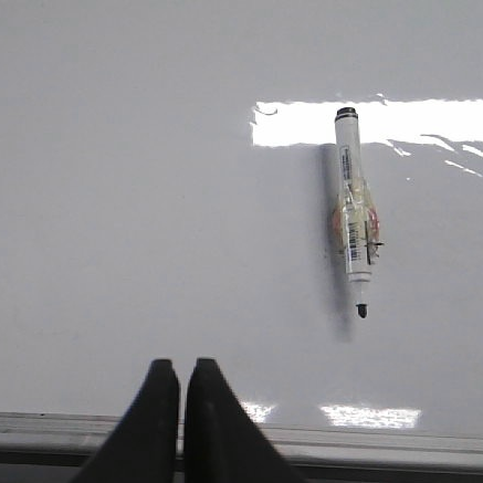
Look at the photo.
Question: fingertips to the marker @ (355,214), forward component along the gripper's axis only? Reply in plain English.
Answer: It's 22.1 centimetres.

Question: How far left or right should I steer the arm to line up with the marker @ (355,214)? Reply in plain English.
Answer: 10.8 centimetres to the right or so.

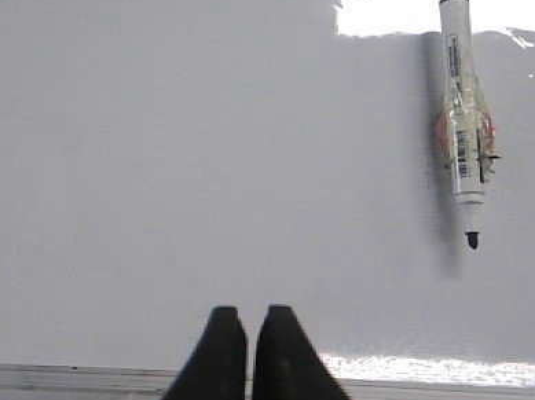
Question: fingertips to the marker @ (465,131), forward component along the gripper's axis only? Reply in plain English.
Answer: It's 21.8 centimetres.

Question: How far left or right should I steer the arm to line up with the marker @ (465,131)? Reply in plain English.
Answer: 10.7 centimetres to the right or so.

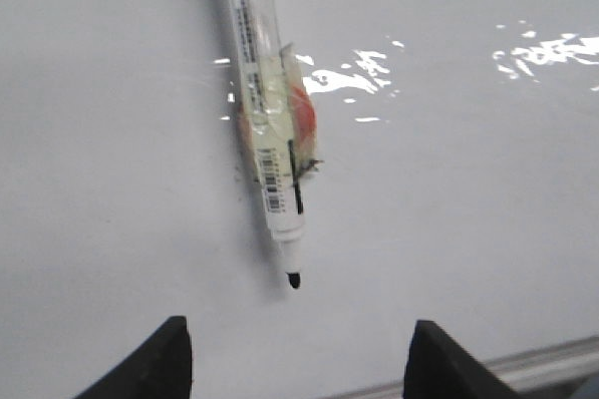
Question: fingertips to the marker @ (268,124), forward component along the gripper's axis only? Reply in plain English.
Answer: It's 7.8 centimetres.

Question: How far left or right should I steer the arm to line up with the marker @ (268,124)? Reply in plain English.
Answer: 1.0 centimetres to the left or so.

